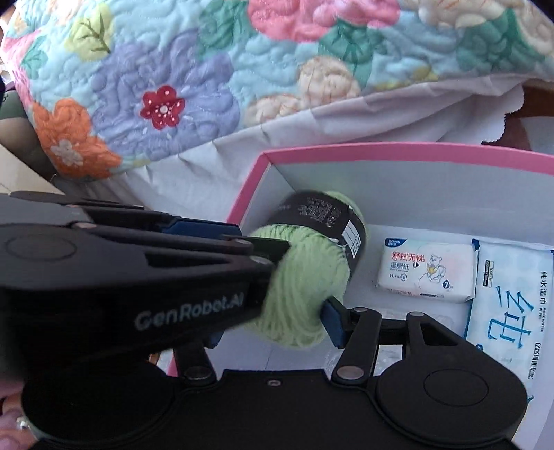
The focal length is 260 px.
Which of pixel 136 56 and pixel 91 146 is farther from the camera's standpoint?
pixel 91 146

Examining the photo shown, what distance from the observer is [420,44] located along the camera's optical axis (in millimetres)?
102

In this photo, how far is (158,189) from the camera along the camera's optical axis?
0.286 metres

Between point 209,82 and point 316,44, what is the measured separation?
97mm

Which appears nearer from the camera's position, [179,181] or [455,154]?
[455,154]

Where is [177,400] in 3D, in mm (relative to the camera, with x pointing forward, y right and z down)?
(47, -21, 36)

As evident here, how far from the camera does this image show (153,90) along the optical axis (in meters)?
0.188

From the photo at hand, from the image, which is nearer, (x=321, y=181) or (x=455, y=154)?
(x=455, y=154)

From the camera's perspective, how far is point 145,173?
0.271m

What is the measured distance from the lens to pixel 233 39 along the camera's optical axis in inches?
6.25

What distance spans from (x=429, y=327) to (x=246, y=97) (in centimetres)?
21.1

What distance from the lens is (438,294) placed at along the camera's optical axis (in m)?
0.158

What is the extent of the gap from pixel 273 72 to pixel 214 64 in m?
0.050

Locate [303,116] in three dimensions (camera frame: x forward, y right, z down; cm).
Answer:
(19.5, 2.4, -10.1)

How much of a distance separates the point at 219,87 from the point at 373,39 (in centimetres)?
13.4

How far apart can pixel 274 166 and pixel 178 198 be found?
149 millimetres

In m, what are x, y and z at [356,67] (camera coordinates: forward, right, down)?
(0.146, 0.059, -0.122)

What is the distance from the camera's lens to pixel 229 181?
261 millimetres

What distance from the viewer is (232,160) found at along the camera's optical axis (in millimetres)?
242

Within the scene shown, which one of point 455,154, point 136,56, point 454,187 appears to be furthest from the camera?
point 136,56

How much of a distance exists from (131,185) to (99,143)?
76mm

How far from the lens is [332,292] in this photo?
0.408 feet

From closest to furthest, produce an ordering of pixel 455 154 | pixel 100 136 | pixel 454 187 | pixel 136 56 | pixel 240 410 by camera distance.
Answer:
pixel 240 410
pixel 455 154
pixel 454 187
pixel 136 56
pixel 100 136
